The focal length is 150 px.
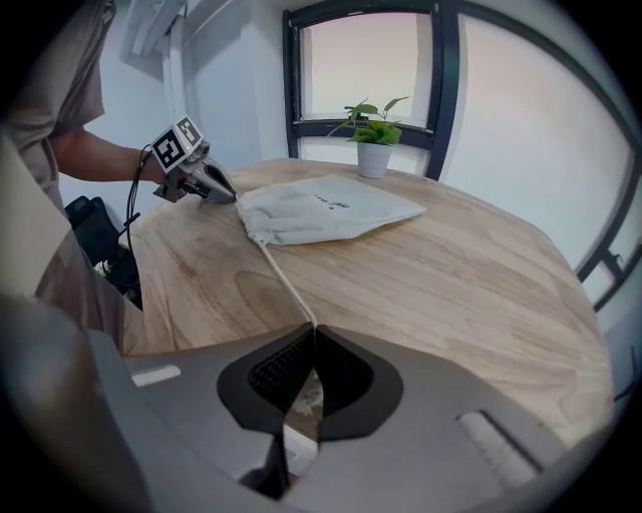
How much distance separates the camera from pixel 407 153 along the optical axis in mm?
683

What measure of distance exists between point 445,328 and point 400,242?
12.0cm

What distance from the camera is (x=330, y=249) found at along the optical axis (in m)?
0.184

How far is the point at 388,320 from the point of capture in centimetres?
11.9

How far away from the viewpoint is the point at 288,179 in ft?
1.319

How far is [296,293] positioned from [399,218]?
20.1 centimetres

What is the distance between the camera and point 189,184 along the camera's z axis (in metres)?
0.219

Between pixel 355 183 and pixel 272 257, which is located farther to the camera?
pixel 355 183

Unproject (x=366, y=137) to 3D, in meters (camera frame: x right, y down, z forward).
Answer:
(0.115, -0.307, 0.332)

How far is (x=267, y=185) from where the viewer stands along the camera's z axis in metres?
0.371

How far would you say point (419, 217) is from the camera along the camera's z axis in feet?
0.803

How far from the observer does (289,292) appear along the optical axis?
14.2 cm

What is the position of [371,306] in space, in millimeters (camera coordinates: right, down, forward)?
(44, 46, 130)

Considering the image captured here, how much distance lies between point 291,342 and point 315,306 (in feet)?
0.178

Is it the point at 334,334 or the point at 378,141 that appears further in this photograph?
the point at 378,141

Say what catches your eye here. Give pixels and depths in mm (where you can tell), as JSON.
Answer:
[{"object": "taut drawstring", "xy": [284, 282], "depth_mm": 150}, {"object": "bag", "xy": [326, 210]}, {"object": "plant", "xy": [372, 135], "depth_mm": 322}]

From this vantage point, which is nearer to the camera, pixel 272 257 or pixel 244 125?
pixel 272 257

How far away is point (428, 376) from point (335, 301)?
0.096 meters
